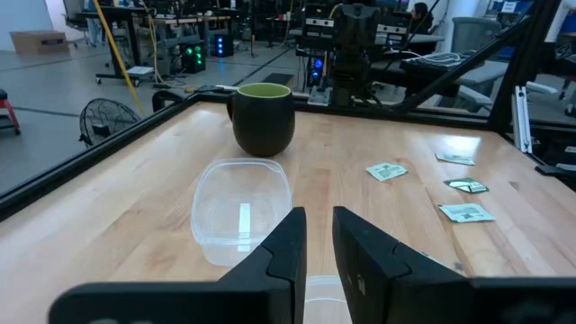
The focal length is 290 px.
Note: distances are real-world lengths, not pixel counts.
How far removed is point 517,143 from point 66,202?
775mm

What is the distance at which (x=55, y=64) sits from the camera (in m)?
4.302

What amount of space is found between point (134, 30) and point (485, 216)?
422.6 cm

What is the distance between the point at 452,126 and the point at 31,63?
222.52 inches

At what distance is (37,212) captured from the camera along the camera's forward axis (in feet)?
1.081

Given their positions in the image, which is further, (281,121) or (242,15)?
(242,15)

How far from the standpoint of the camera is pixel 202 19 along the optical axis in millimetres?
4179

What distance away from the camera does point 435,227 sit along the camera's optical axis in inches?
13.66

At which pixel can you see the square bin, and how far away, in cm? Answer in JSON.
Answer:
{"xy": [239, 207], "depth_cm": 36.1}

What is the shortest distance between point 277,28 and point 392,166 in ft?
15.955

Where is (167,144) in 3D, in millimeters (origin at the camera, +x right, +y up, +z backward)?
(-215, 36, -510)

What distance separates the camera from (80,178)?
1.304 feet

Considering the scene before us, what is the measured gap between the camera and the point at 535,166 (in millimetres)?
507

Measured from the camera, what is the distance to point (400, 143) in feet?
1.885

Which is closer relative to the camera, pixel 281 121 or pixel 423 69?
pixel 281 121

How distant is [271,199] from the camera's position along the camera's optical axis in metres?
0.381

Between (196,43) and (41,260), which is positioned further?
(196,43)

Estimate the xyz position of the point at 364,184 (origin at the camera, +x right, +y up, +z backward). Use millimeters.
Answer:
(107, -29, -426)
